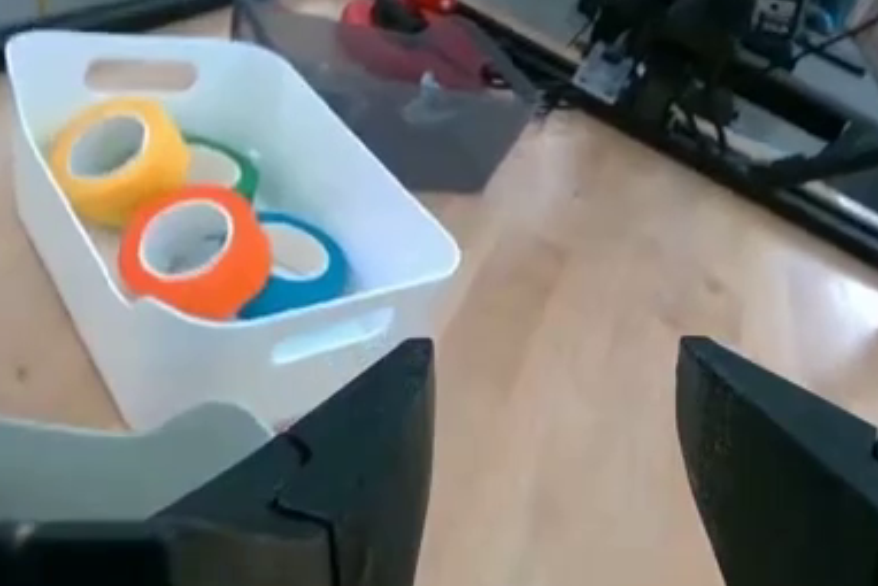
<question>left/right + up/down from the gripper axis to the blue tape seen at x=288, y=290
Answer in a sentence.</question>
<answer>To line the gripper up with the blue tape seen at x=288, y=290 in its own frame, it should move 0.101 m to the left and 0.089 m down.</answer>
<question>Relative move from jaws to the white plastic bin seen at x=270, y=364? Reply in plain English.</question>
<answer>About 0.091 m to the left, 0.088 m down and 0.152 m forward.</answer>
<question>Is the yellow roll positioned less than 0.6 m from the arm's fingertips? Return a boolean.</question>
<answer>True</answer>
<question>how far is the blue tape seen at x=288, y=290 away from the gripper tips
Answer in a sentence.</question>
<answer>The gap is 0.258 m.</answer>
